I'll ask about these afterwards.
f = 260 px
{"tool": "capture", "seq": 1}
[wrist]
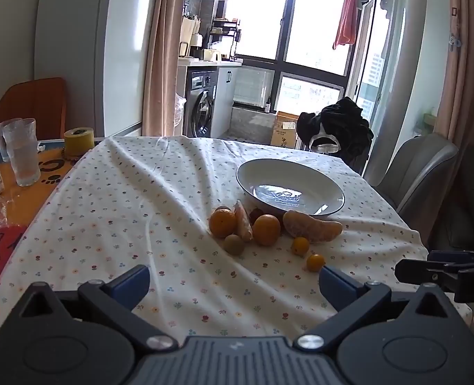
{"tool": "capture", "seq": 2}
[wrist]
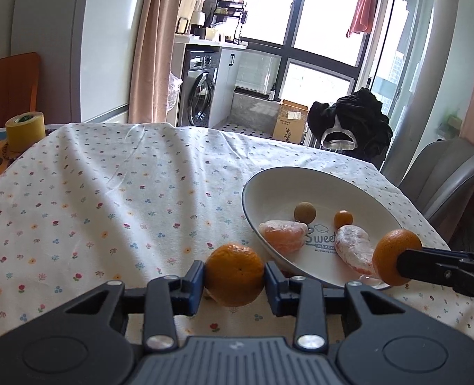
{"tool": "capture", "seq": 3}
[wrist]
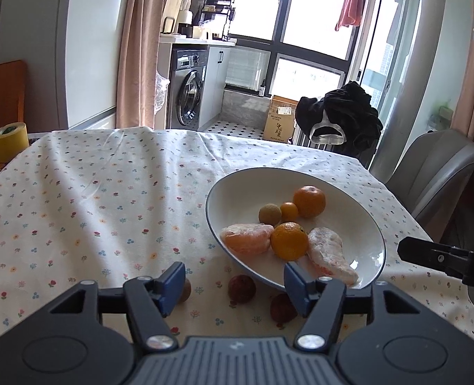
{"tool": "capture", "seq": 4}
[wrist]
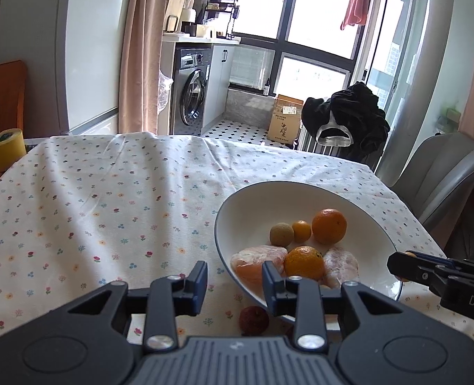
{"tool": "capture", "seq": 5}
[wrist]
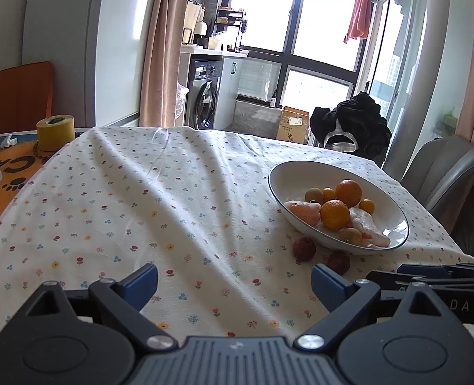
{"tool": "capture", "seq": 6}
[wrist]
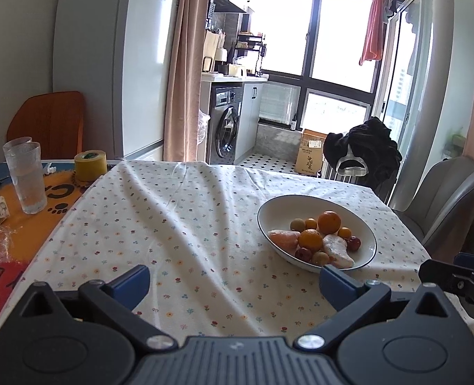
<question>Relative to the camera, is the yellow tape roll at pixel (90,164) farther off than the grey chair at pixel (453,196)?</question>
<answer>no</answer>
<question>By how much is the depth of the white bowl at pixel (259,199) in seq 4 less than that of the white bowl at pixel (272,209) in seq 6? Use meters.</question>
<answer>0.146</answer>
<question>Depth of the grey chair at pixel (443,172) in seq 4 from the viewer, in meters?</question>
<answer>0.847</answer>
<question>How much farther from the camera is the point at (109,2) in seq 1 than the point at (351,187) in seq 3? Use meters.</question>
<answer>0.306</answer>
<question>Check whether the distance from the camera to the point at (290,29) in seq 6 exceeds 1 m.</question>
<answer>yes</answer>
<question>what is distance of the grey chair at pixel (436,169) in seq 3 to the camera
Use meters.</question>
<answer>0.873</answer>
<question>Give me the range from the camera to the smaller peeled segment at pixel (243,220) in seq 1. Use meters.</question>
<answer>0.343</answer>
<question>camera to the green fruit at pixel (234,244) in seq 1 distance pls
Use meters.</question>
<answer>0.326</answer>
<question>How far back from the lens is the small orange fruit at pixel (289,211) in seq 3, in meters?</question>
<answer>0.296</answer>
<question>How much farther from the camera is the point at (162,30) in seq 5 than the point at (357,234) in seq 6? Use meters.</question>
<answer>0.583</answer>
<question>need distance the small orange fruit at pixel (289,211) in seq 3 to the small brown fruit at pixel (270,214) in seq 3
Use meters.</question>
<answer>0.025</answer>
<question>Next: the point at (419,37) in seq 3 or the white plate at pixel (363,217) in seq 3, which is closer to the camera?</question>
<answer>white plate at pixel (363,217) in seq 3</answer>
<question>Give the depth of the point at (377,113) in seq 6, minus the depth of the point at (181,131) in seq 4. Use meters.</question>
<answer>0.551</answer>
